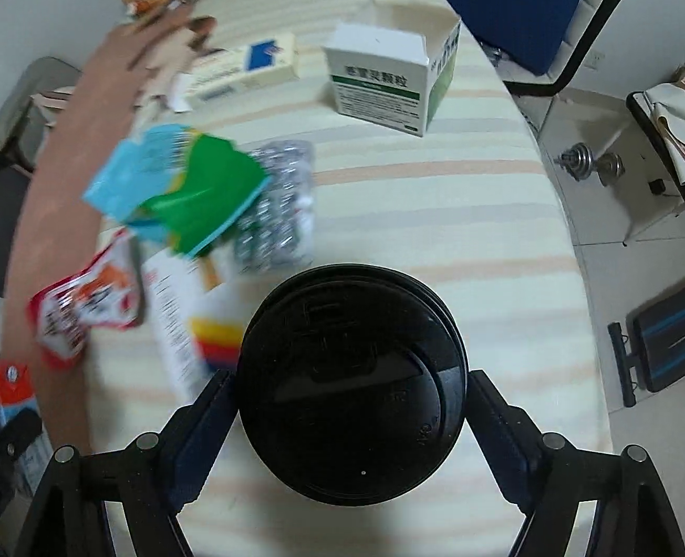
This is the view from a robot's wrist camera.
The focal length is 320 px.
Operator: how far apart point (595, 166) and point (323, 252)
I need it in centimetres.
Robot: About 129.1 centimetres, straight-line.
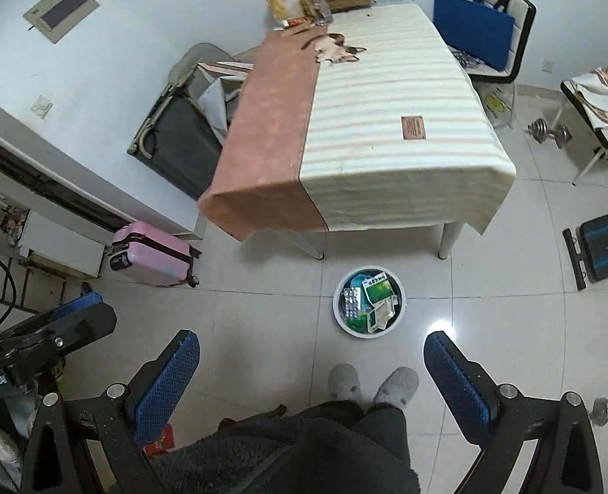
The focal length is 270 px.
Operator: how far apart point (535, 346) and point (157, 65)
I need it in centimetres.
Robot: About 235.0 centimetres, straight-line.
